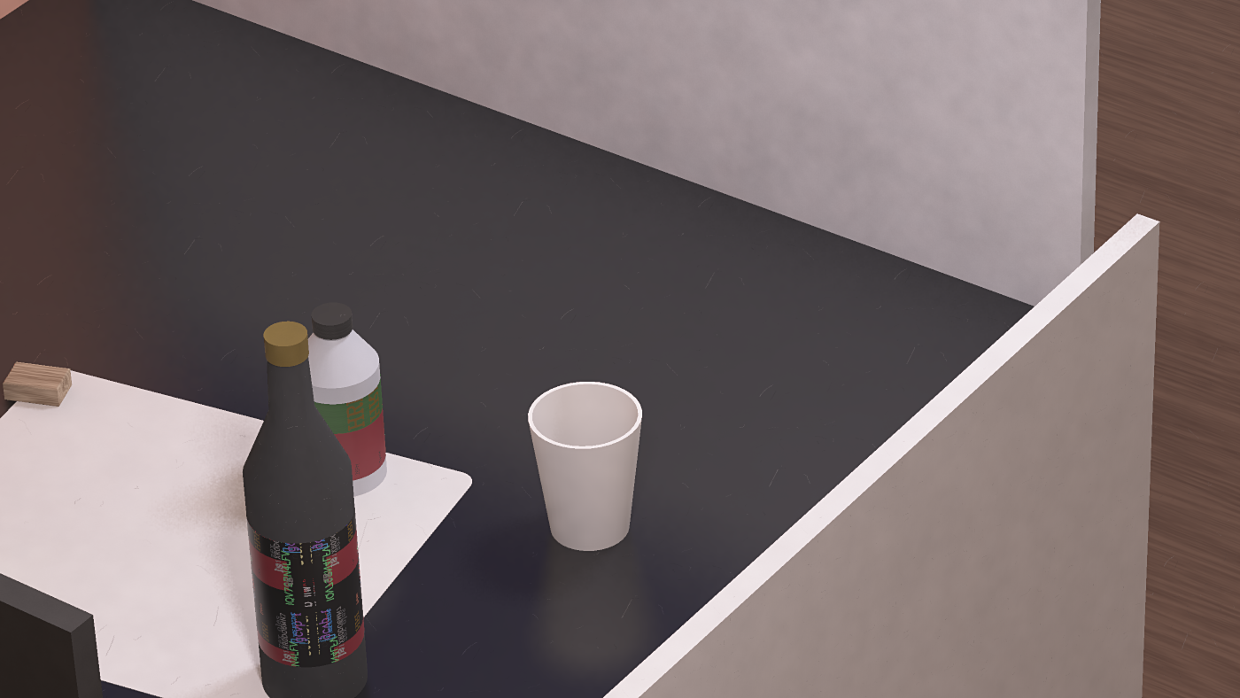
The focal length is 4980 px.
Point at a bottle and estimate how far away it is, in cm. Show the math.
Location: (303, 537)
Endpoints: (246, 515), (354, 506)
Size in the image = √((354 − 246)² + (515 − 506)²) = 108 px
True size ≈ 7.5 cm
Depth = focal length × true size ÷ size in the image = 4980 × 7.5 ÷ 108 = 345.8 cm
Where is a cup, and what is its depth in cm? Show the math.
Location: (586, 461)
Endpoints: (585, 382), (585, 550)
Size in the image = 550 − 382 = 168 px
True size ≈ 12.4 cm
Depth = focal length × true size ÷ size in the image = 4980 × 12.4 ÷ 168 = 367.6 cm
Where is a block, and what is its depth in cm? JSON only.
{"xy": [37, 383], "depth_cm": 384.9}
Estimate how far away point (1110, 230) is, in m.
5.630
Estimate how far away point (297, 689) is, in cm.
352.9
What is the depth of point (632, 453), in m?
3.645
